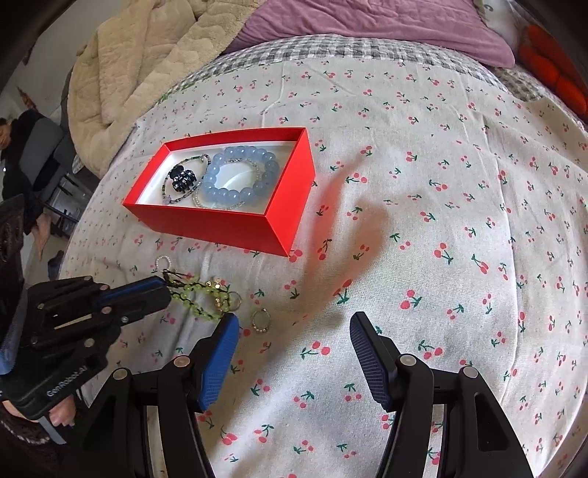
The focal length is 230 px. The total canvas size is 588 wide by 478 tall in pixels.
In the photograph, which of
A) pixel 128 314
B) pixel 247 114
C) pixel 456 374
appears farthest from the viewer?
pixel 247 114

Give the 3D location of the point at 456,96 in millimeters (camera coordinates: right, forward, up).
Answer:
(228, 194, 227)

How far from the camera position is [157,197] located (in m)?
0.197

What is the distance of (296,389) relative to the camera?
0.427 feet

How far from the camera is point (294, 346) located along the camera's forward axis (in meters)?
0.131

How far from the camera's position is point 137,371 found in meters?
0.162

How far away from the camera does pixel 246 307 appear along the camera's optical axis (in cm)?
17.3

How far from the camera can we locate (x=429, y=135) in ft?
0.608

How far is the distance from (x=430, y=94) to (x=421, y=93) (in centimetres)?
1.3

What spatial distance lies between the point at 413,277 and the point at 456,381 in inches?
2.95

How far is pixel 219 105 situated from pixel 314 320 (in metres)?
0.374

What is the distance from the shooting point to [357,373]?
0.128m

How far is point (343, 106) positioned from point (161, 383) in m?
0.294

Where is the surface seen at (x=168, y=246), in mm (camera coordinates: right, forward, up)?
(-134, 212, 12)

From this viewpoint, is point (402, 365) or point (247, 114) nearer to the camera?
point (402, 365)

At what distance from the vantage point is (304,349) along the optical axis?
0.421 feet

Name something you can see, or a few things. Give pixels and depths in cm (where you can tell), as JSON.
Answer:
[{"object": "red box", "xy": [228, 224], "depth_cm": 15.4}, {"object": "thin beaded ring", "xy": [261, 321]}, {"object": "cherry-print bedspread", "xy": [423, 228], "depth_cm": 14.0}, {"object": "green bead bracelet", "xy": [200, 298]}]

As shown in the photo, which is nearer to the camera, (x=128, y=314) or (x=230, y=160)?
(x=128, y=314)
